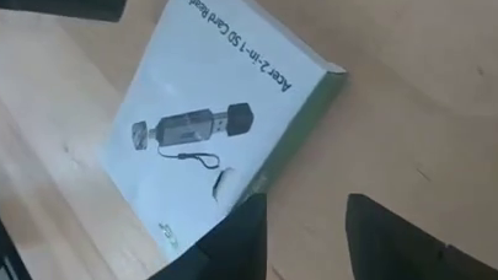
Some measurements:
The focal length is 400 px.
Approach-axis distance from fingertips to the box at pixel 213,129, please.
~6.1 centimetres
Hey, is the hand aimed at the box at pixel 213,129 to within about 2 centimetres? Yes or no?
no
